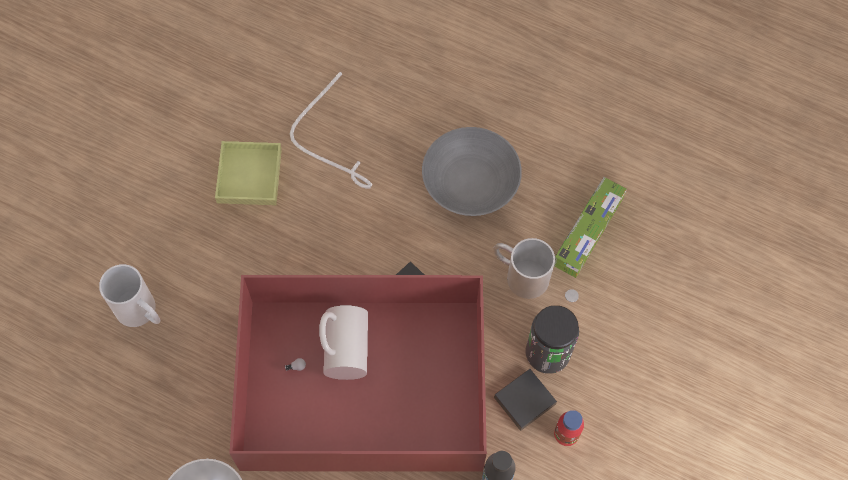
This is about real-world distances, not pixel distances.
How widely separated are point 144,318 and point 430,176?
0.562 meters

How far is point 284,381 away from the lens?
2.023 metres

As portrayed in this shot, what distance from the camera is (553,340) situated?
6.278 ft

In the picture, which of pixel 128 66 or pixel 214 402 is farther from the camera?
pixel 128 66

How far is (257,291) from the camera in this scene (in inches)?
80.01

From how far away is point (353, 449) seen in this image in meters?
1.977

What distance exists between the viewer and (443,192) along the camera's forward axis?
2162 millimetres

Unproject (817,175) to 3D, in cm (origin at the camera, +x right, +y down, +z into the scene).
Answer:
(72.3, -11.9, 219.3)

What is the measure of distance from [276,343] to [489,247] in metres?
0.413

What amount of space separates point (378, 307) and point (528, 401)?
308 mm

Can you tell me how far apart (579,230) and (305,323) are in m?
0.507

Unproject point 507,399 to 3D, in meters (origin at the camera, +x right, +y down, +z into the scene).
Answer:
(0.140, 0.267, 1.995)

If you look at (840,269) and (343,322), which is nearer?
(343,322)

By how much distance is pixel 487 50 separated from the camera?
2297 millimetres

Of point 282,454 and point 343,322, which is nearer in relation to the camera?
point 282,454

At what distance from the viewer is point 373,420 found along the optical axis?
6.552ft

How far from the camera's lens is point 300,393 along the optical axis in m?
2.015

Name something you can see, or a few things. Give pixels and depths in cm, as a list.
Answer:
- mug (122, 290): 207.1 cm
